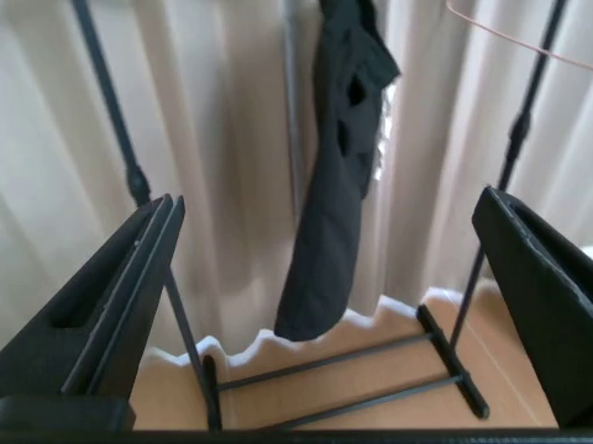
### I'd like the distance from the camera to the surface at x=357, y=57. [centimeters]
Maybe 50.9 centimeters.

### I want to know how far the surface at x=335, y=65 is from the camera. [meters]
Depth: 0.466 meters.

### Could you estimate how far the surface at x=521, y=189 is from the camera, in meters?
The surface at x=521, y=189 sits about 1.255 meters away.

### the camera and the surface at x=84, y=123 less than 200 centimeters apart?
yes

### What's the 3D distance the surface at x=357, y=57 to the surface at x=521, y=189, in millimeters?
I get 980 millimeters.

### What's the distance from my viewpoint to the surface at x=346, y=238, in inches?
Close to 22.8 inches.

